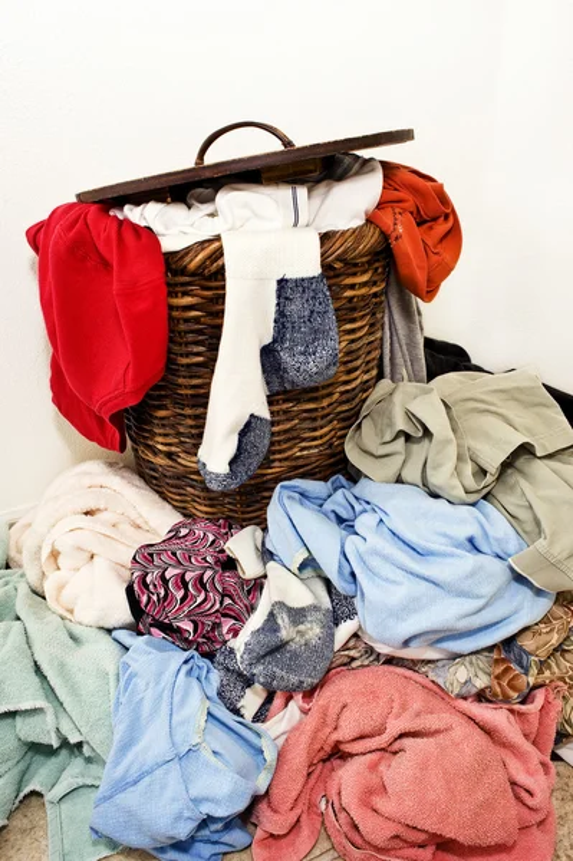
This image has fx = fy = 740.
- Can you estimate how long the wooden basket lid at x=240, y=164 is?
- 389 mm
